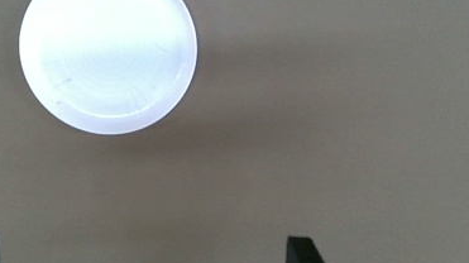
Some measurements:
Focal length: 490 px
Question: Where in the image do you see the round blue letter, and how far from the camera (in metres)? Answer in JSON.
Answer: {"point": null, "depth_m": null}

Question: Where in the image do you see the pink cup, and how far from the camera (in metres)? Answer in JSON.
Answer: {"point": null, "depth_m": null}

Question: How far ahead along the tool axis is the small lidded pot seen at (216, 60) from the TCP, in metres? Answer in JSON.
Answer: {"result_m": null}

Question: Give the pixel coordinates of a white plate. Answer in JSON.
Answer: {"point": [108, 47]}

